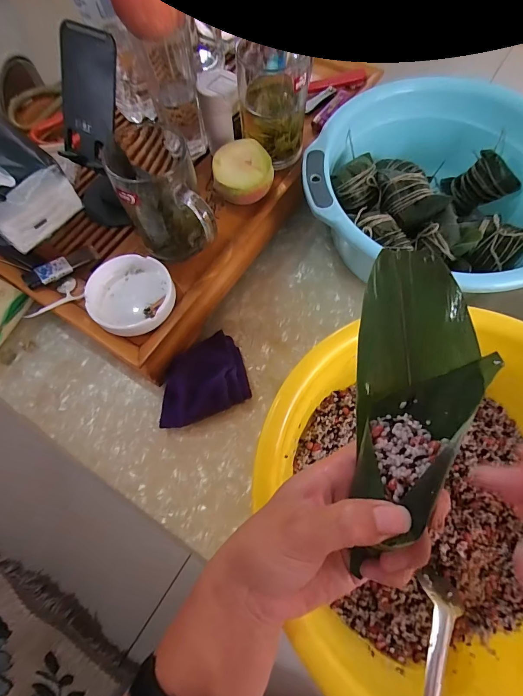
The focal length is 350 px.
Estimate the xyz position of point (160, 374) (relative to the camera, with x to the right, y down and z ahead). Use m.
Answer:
(-0.113, 0.030, 0.390)

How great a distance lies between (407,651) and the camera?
0.278m

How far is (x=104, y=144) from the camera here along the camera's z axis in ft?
1.184

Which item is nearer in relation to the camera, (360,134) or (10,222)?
(10,222)

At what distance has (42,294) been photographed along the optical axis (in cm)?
37.9

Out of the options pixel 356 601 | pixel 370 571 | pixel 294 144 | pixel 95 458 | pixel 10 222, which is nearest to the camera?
pixel 370 571

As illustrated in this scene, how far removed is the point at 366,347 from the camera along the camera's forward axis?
22.0 cm

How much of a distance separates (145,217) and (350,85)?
1.263 ft

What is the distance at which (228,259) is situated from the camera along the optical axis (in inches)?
15.39

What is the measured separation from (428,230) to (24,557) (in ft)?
3.179

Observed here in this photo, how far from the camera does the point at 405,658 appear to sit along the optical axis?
0.904ft

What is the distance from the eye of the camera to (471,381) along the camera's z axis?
0.653 feet

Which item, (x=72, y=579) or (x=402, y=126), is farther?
(x=72, y=579)

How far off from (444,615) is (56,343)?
480 mm

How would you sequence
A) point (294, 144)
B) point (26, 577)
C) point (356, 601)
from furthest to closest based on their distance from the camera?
point (26, 577) → point (294, 144) → point (356, 601)

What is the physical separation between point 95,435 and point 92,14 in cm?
45.8

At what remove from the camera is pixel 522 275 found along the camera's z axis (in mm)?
347

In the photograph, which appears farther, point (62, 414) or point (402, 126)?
point (402, 126)

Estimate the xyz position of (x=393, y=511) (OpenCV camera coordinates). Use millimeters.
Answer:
(64, 80, 169)

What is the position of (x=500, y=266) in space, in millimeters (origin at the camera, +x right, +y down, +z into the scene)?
(267, -92, 387)

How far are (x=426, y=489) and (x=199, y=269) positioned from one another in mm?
309

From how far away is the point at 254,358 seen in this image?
427 mm

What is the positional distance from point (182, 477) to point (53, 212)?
31.4cm
